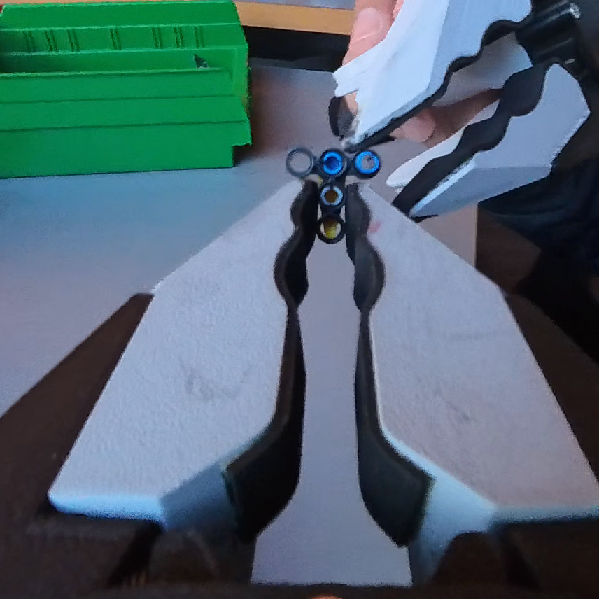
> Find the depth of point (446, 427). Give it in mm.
74 mm
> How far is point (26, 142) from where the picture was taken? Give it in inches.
19.6 in
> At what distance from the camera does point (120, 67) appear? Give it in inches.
25.2 in
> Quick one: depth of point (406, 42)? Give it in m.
0.141 m
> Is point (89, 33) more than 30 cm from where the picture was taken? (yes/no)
Yes
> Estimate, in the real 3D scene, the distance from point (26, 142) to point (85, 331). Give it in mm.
218 mm
